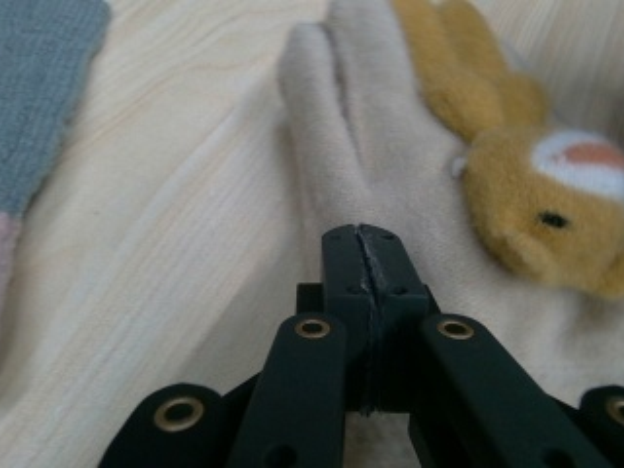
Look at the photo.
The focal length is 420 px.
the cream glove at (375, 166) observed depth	10.3 centimeters
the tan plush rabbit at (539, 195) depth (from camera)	8.6 centimeters
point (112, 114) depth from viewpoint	14.9 centimeters
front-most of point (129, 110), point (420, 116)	point (420, 116)
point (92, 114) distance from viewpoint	14.8 centimeters
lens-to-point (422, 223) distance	9.0 centimeters
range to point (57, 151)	13.9 centimeters
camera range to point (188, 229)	13.5 centimeters
